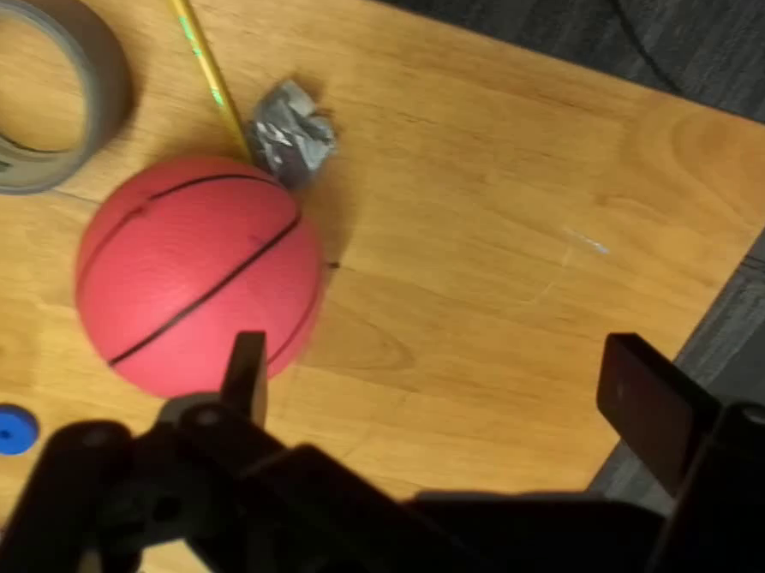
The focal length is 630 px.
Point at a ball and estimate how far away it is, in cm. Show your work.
Position in the image: (199, 265)
Edges: (77, 305), (319, 243)
Size in the image = √((319 − 77)² + (305 − 243)²) = 250 px
True size ≈ 11.2 cm
Depth = focal length × true size ÷ size in the image = 630 × 11.2 ÷ 250 = 28.2 cm
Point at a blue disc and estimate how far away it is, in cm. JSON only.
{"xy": [8, 424], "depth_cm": 41.9}
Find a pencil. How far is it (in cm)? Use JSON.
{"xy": [218, 86], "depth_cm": 32.2}
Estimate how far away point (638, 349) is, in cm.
14.6
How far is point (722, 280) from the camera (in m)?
0.370
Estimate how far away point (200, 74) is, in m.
0.324
